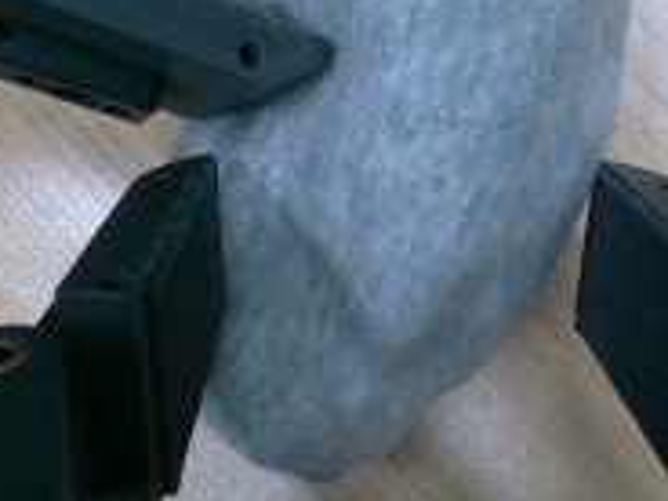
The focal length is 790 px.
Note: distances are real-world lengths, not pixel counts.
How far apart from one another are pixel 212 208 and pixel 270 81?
0.59 inches

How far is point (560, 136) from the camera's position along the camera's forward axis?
0.080 metres

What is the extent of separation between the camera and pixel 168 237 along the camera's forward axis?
0.238 ft

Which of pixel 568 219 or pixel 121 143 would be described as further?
pixel 121 143

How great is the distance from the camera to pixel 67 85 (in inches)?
3.63

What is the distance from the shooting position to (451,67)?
0.240 feet

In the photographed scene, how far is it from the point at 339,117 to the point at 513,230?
0.86 inches

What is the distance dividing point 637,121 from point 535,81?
0.157ft

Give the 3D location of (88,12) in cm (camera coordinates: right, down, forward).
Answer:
(-2.6, -2.5, 8.2)

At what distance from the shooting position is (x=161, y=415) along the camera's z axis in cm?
6.8

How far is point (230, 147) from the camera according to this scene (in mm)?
93

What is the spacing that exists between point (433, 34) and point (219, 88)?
0.025m

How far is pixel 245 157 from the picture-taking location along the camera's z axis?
0.090 meters

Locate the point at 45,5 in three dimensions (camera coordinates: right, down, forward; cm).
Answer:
(-3.0, -2.6, 8.0)

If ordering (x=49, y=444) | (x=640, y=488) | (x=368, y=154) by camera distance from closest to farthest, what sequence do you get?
(x=49, y=444), (x=368, y=154), (x=640, y=488)

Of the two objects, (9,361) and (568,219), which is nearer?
(9,361)

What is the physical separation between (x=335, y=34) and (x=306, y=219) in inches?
0.77

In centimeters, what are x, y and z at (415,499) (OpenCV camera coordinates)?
(1.2, 3.8, 12.3)

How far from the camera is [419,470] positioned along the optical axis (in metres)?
0.123

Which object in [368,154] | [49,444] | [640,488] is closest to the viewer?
[49,444]

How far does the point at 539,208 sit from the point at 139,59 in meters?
0.047

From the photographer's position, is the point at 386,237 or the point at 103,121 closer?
the point at 386,237

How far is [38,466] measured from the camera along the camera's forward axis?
2.04 inches
